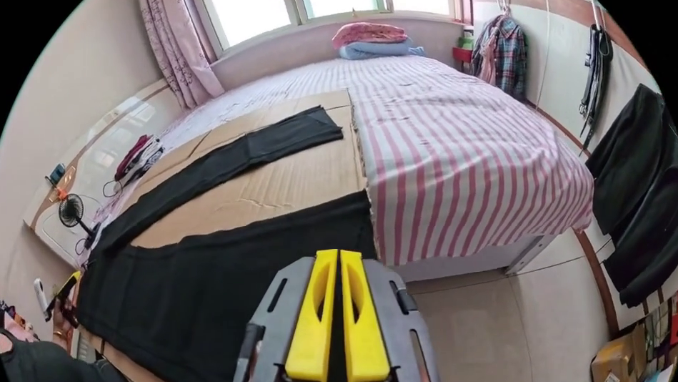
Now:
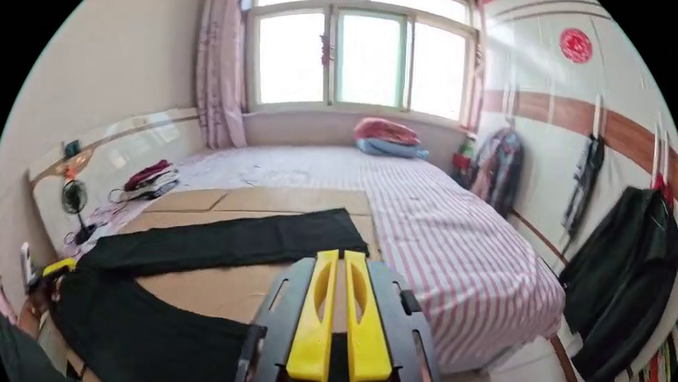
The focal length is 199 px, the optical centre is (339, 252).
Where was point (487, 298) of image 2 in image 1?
[499, 167]
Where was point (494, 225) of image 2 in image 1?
[502, 101]
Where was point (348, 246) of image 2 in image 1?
[317, 133]
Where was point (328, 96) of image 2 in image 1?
[297, 17]
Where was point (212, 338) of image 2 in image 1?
[182, 257]
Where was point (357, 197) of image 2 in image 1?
[337, 95]
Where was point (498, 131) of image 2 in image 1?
[495, 19]
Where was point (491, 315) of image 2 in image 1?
[507, 189]
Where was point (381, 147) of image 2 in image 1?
[367, 50]
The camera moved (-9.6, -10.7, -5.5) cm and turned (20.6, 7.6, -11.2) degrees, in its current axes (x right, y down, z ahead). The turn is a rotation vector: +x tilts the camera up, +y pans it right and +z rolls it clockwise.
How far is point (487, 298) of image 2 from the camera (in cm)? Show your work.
Match in image 1: (499, 167)
Lens distortion: too large to triangulate
Depth by eye ~ 44.6 cm
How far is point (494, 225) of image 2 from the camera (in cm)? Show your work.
Match in image 1: (502, 101)
Lens distortion: too large to triangulate
Depth by eye ~ 74.5 cm
